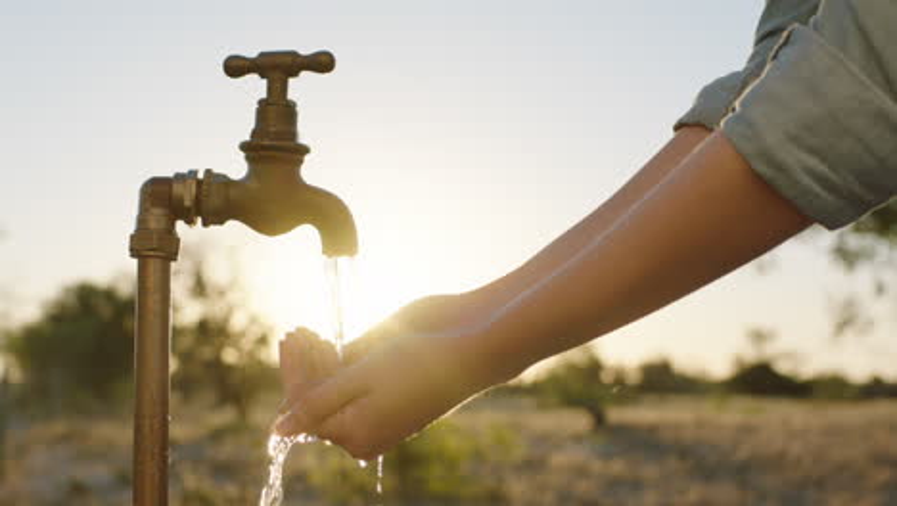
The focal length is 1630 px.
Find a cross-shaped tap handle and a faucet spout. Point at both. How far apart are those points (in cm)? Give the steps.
Cross-shaped tap handle: at (278, 69), depth ≈ 98.7 cm
Faucet spout: at (278, 200), depth ≈ 98.1 cm
Offset in the image plane ≈ 7.9 cm
Depth offset = 98.7 - 98.1 = 0.6 cm
Distance = sqrt(offset in the image plane^2 + depth offset^2) = sqrt(7.9^2 + 0.6^2) = 7.9 cm
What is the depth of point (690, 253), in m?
0.656
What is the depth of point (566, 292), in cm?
67.8
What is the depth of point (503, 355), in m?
0.709
